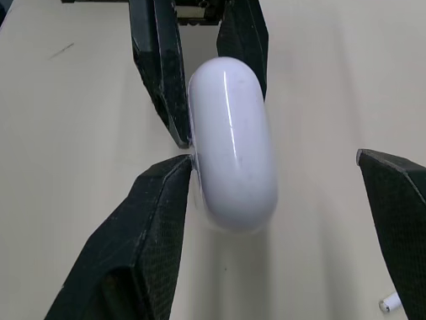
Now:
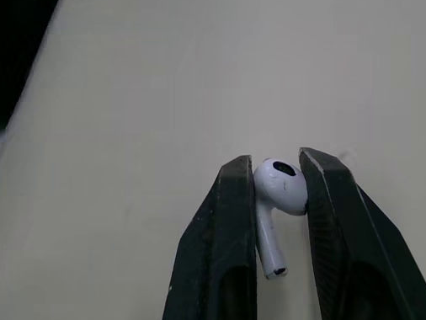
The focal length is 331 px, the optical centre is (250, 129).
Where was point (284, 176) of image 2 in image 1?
moved
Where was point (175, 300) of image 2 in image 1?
on the gripper
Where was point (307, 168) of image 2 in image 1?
on the gripper
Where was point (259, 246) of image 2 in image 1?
on the gripper
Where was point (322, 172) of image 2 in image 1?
on the gripper
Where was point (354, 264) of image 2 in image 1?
on the gripper
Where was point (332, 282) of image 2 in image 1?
on the gripper
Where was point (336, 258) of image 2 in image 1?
on the gripper
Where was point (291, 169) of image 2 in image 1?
on the gripper
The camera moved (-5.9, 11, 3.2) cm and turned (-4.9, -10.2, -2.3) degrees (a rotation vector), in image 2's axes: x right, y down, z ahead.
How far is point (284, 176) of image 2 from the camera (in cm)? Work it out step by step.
Match in image 1: it moved, so can't triangulate
Depth: about 8.6 cm
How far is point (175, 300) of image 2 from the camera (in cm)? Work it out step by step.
Match in image 1: it moves with the camera, so can't triangulate
Depth: about 5.7 cm
